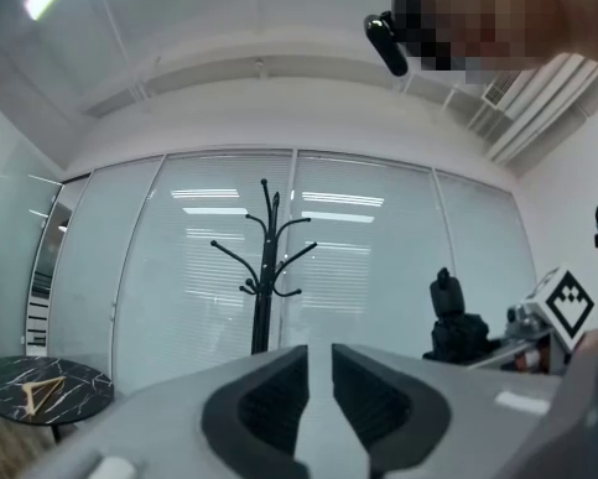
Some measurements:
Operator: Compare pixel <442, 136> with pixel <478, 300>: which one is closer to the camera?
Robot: pixel <478, 300>
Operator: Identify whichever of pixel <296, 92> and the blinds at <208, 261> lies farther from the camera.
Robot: pixel <296, 92>
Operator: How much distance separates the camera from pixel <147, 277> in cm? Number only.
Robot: 98.9
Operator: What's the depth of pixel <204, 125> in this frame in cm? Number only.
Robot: 148.7
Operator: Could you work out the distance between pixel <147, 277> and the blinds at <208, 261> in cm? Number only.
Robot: 44.3
